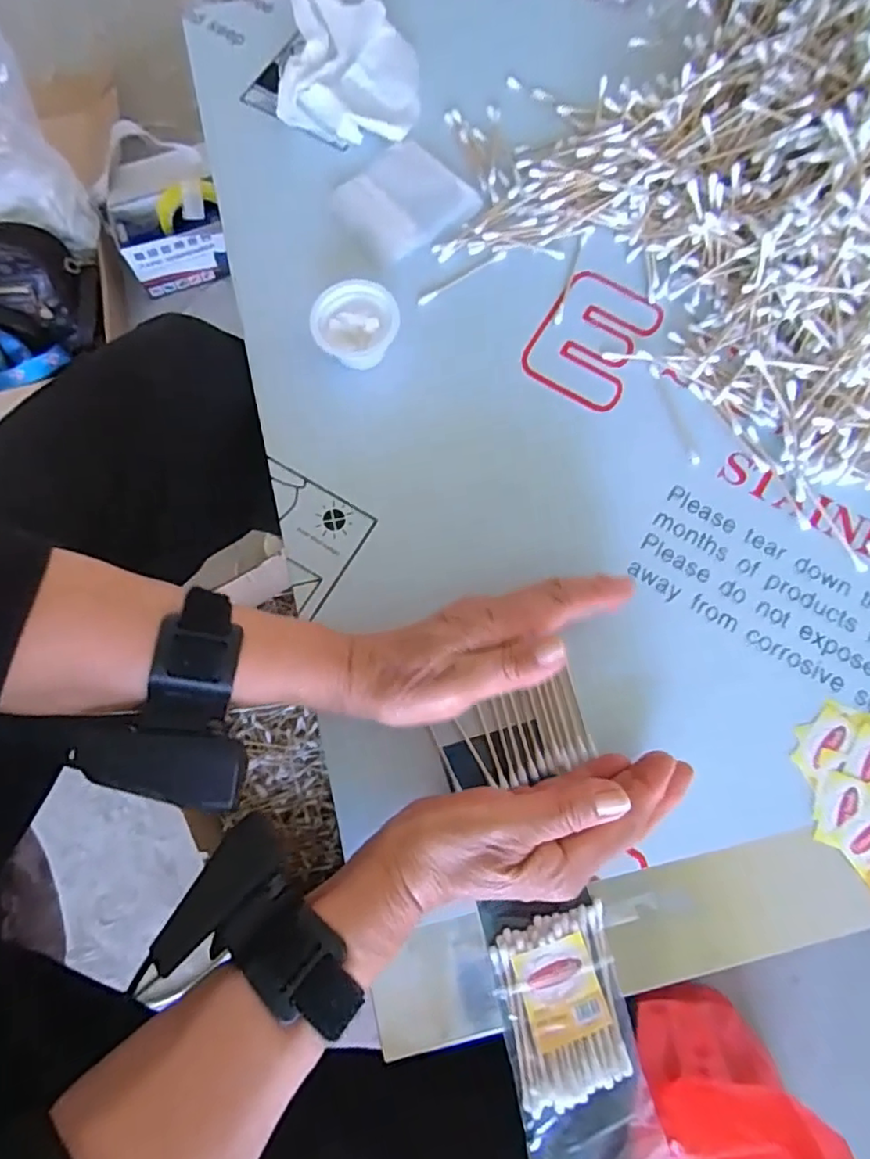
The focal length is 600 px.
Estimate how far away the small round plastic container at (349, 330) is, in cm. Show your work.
Opposite edges: (354, 279), (355, 370)
True size ≈ 5.8 cm
Apparent size = √((355 - 354)² + (370 - 279)²) = 91 px
Depth = focal length · true size / apparent size = 600 · 5.8 / 91 = 38.2 cm
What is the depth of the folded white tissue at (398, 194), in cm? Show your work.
Opposite edges: (361, 237), (448, 168)
True size ≈ 7.8 cm
Apparent size = √((448 - 361)² + (237 - 168)²) = 111 px
Depth = focal length · true size / apparent size = 600 · 7.8 / 111 = 42.2 cm
